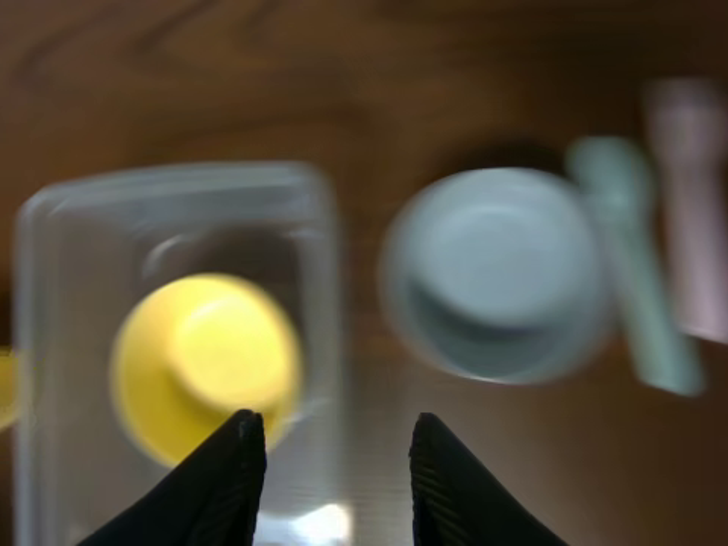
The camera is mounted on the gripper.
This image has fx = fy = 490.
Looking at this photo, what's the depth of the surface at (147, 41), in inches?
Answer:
14.6
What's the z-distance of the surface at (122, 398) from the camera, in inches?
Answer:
11.6
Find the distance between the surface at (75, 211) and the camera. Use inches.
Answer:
10.7
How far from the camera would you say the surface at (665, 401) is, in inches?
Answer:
11.9
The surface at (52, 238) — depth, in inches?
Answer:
11.0
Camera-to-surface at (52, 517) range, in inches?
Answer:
11.0
